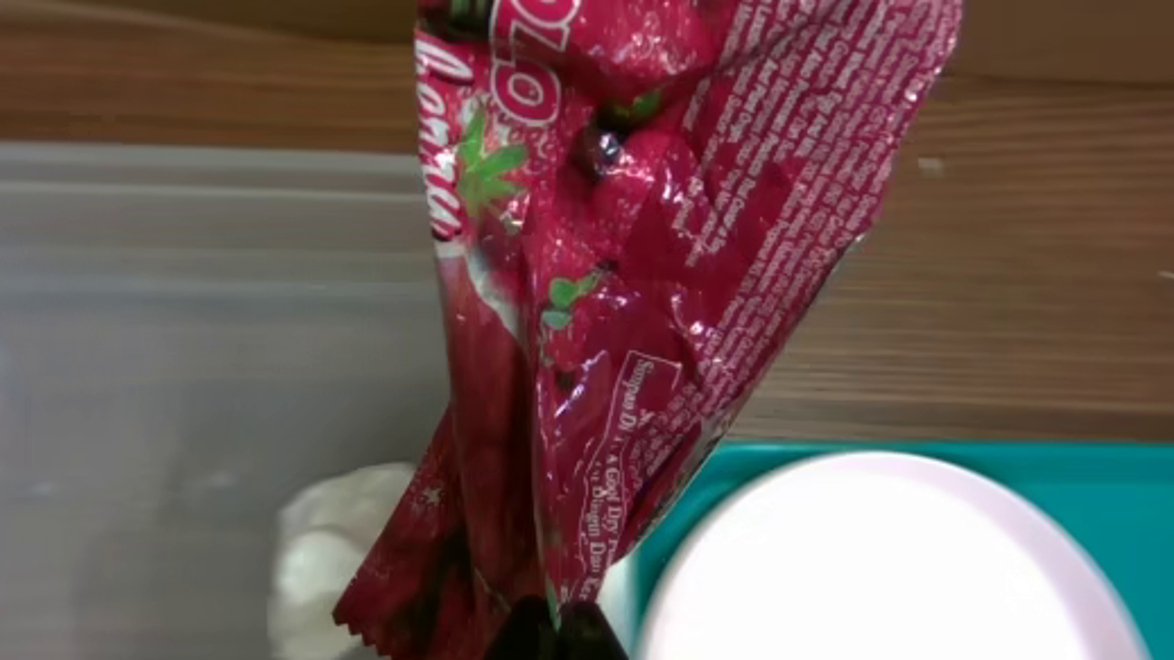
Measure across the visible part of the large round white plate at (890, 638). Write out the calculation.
True size: about 17.6 cm
Edges: (648, 614), (1127, 614)
Size in the image = 1127 - 648 = 479 px
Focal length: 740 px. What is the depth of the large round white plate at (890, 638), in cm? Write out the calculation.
Distance from the camera = focal length * true size / size in the image = 740 * 17.6 / 479 = 27.2 cm
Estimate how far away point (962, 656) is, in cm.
28.1
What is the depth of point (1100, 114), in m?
0.346
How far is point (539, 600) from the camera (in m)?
0.093
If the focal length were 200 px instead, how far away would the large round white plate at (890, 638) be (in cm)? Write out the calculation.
Distance from the camera = focal length * true size / size in the image = 200 * 17.6 / 479 = 7.3 cm
